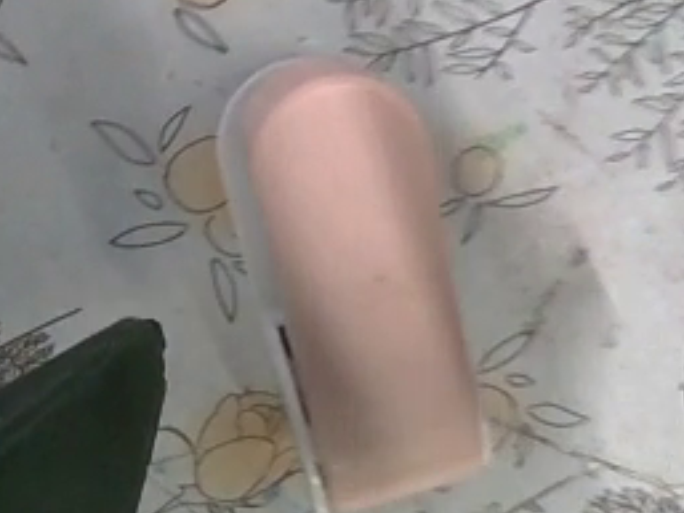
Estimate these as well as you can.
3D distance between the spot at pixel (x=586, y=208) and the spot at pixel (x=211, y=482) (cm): 7.6
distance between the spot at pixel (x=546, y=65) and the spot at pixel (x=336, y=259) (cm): 6.2
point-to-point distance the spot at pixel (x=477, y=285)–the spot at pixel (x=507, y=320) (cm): 0.8
